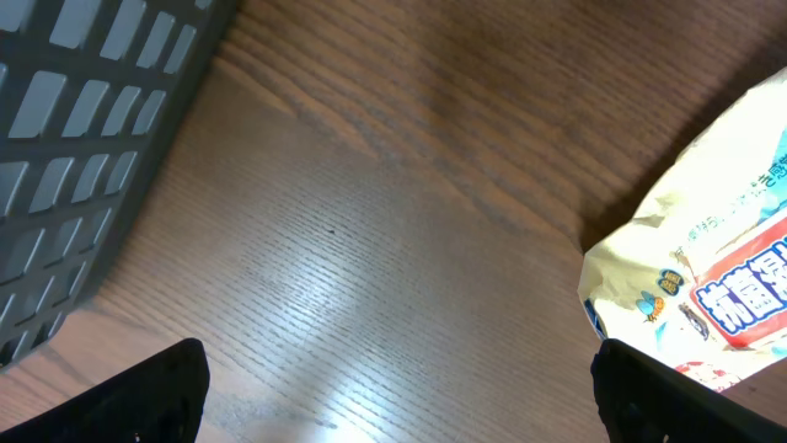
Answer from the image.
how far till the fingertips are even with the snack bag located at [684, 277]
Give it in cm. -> 11.7
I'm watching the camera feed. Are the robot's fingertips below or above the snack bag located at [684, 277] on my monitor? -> below
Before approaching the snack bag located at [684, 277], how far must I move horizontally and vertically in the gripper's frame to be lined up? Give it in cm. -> right: 16.4, down: 5.4
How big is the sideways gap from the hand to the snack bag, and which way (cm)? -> right: 16.4
